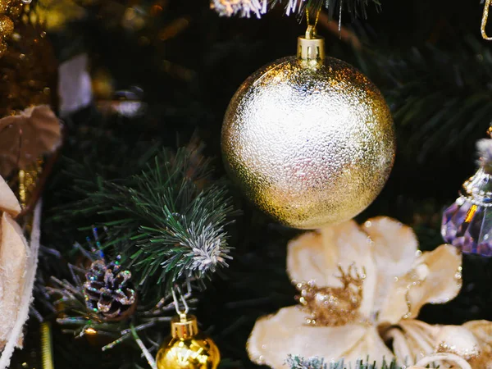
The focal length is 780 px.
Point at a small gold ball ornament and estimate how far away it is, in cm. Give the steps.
Position in the image: (308, 138)
Endpoints: (298, 38), (328, 223)
Apparent size = sqrt((328 - 298)^2 + (223 - 38)^2) = 187 px
Physical size ≈ 6.6 cm
Depth = focal length * physical size / apparent size = 780 * 6.6 / 187 = 27.5 cm
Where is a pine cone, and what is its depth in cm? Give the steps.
Position in the image: (109, 290)
Endpoints: (95, 261), (123, 318)
Apparent size = sqrt((123 - 95)^2 + (318 - 261)^2) = 64 px
Physical size ≈ 2.3 cm
Depth = focal length * physical size / apparent size = 780 * 2.3 / 64 = 28.0 cm
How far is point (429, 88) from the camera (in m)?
0.334
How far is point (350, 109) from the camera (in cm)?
26.9
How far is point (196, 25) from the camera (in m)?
0.375
